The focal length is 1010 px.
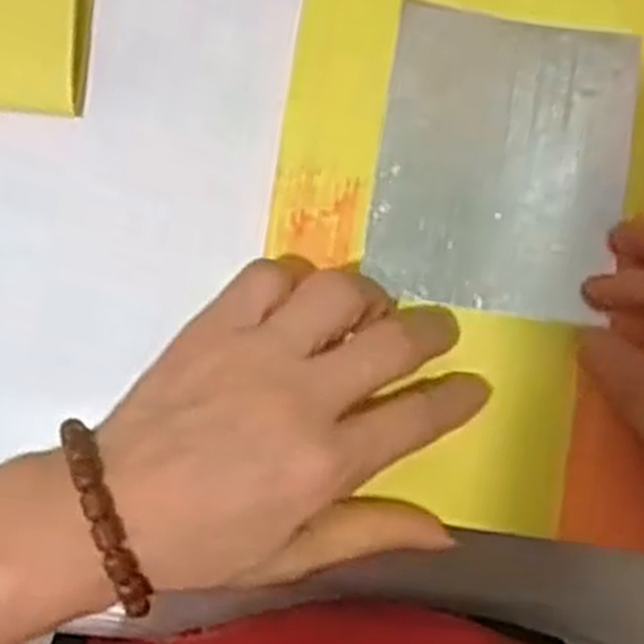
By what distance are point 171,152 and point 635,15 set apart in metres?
0.263

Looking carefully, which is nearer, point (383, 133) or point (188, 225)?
point (383, 133)

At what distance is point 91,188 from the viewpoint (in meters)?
0.545

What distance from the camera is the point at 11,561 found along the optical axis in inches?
11.63

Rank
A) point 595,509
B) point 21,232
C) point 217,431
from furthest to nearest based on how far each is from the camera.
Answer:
point 21,232 → point 595,509 → point 217,431

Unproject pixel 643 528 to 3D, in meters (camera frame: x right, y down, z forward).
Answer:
(0.109, 0.070, 0.332)

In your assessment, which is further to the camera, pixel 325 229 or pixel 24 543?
pixel 325 229

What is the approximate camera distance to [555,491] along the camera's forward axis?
0.341 metres

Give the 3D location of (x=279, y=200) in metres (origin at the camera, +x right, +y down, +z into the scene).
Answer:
(-0.014, -0.041, 0.359)

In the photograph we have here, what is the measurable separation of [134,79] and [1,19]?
0.277 ft

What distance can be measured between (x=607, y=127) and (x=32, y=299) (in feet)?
1.033

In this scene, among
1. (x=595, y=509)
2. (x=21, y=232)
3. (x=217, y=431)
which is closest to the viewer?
(x=217, y=431)

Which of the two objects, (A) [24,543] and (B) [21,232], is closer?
(A) [24,543]

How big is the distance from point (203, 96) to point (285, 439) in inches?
11.67

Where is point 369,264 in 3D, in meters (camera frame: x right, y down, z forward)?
(0.017, -0.020, 0.356)

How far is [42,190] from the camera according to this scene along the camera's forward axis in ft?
1.768

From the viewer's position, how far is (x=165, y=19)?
524 millimetres

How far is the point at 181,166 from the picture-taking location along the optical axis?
54.8 cm

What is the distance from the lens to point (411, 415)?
1.033 feet

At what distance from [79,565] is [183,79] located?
30.3 cm

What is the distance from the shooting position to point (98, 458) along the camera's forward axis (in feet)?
0.999

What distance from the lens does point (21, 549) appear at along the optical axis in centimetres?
29.7

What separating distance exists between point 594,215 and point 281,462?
152 mm
